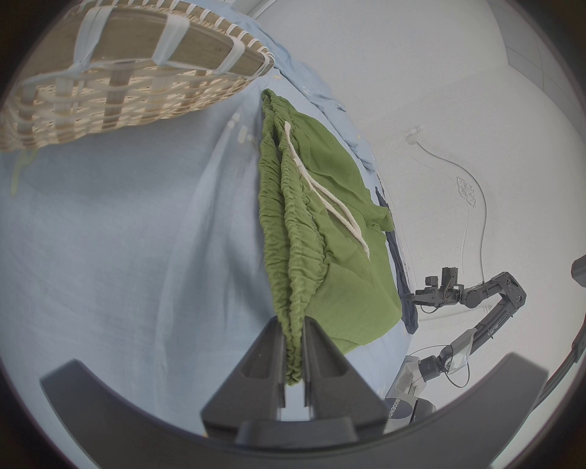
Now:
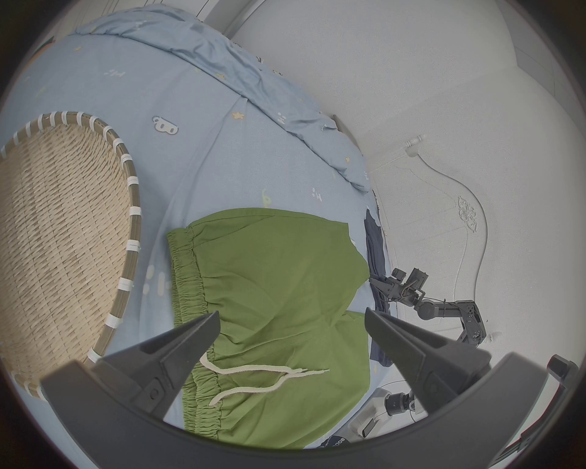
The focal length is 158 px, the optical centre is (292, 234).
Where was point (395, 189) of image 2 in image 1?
[397, 173]
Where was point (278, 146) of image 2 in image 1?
[308, 107]
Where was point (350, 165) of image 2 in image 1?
[360, 143]
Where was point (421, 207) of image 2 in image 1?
[423, 187]
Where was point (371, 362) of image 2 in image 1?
[401, 321]
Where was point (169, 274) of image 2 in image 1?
[250, 134]
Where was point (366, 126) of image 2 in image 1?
[366, 119]
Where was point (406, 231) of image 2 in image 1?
[411, 209]
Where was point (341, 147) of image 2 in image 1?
[352, 125]
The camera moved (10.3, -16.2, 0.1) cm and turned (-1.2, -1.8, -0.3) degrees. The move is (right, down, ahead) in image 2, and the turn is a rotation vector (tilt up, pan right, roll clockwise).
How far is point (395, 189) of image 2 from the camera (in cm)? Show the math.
Match in image 1: (397, 173)
Lens distortion: too large to triangulate
Estimated depth ≈ 100.1 cm
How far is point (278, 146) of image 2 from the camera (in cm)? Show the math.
Match in image 1: (308, 107)
Lens distortion: too large to triangulate
Estimated depth ≈ 40.3 cm
